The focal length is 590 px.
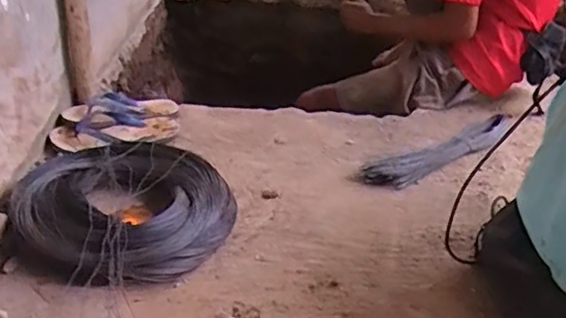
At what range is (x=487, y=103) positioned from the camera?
141.2 cm

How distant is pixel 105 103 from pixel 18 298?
443mm

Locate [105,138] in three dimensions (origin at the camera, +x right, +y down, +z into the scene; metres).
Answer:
(-0.324, -0.037, 1.064)

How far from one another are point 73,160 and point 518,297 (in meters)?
0.749

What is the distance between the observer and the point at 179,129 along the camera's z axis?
117.7 centimetres

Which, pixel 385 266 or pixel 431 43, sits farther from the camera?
pixel 431 43

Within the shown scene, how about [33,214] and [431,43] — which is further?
[431,43]

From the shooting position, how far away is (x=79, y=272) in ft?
2.752

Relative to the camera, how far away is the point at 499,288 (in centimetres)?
89.6

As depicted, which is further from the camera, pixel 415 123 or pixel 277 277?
pixel 415 123

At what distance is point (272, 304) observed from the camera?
2.900ft

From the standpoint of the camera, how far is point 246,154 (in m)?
1.171

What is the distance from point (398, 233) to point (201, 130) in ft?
1.541

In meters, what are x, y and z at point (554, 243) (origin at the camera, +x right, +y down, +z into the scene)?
(0.357, 0.111, 0.792)

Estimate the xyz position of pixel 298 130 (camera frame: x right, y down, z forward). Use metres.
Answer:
(0.033, -0.062, 1.270)

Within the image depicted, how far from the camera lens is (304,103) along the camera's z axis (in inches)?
61.47

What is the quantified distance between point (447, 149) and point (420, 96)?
0.681ft

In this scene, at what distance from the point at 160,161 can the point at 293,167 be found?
283mm

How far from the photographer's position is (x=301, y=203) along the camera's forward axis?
3.553ft

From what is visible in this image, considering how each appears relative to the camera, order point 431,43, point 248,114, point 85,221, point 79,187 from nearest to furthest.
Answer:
1. point 85,221
2. point 79,187
3. point 248,114
4. point 431,43

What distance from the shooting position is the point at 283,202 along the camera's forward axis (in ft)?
3.535

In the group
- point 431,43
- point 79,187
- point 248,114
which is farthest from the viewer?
point 431,43

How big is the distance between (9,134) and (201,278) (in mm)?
400
